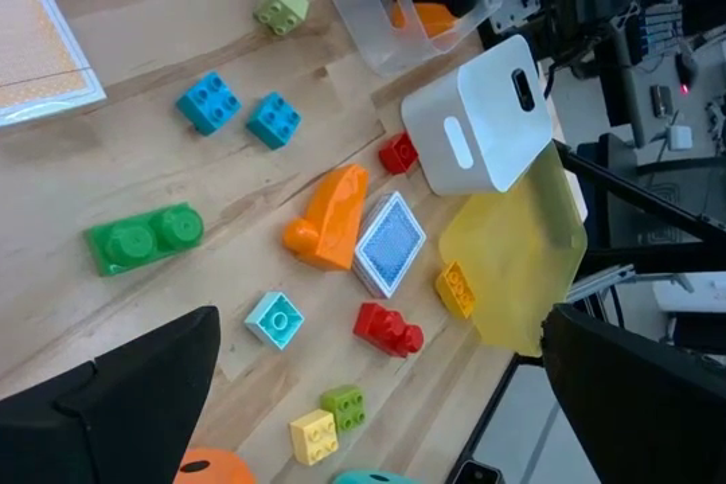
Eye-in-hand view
### Sliding the blue block near (209, 105) straight sideways out of the frame, which way is the longer trip, right or left?
Right

### If depth is the z coordinate along the optical axis, pointing away from the lens, is the depth of the red block near (382, 328) higher than that of the green block near (135, 241)?
Yes

### If the red block near (382, 328) were stacked directly on top of the green block near (135, 241), which way would the red block near (382, 328) have to shift sideways in the image: right or left?
Left

### If this image were projected onto a thin screen and watched from behind the screen, would the red block near (382, 328) appear to the left or right of the green block near (135, 241)?
Left

### If the robot collected items in top-down order as shown in the photo, which of the green block near (135, 241) or the red block near (382, 328) would be collected earlier?
The green block

